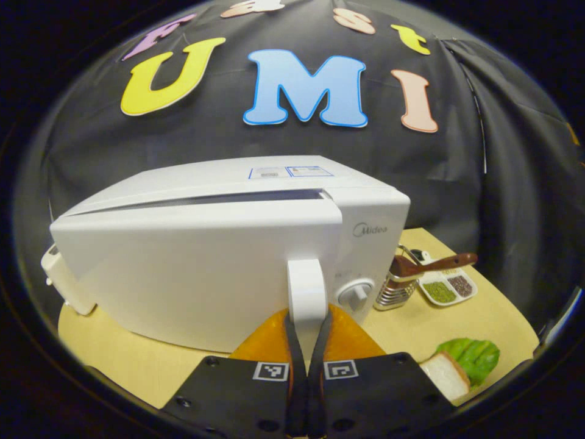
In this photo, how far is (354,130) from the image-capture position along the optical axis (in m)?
0.51

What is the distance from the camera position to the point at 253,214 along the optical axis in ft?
0.40

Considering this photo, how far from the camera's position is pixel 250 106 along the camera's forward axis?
0.43 metres

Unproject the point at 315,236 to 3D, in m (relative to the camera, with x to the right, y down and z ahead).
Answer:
(0.015, 0.013, 0.127)

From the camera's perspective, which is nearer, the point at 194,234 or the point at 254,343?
the point at 254,343

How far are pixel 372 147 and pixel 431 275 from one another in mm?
450

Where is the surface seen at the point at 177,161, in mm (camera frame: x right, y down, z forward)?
(-321, -182, 452)

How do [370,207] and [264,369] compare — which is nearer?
[264,369]

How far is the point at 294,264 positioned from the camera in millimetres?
130

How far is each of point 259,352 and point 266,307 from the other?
0.07 m

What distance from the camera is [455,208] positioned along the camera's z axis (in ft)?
1.94

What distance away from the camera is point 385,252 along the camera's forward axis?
169 mm

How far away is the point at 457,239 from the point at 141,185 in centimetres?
103.4

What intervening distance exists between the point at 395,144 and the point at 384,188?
1.669 ft

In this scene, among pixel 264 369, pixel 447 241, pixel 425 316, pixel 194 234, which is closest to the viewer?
pixel 264 369

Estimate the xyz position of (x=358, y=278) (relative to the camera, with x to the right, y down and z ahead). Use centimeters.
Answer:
(6.6, 6.9, 18.2)

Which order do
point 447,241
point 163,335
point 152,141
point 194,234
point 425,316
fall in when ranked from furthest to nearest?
1. point 447,241
2. point 152,141
3. point 425,316
4. point 163,335
5. point 194,234

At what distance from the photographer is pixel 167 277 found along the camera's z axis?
13.7 centimetres

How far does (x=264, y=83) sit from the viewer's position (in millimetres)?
406

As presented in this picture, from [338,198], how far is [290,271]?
0.07m

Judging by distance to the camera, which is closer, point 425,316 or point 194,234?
point 194,234

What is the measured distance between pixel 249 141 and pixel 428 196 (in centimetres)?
63.7

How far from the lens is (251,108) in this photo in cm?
43.7
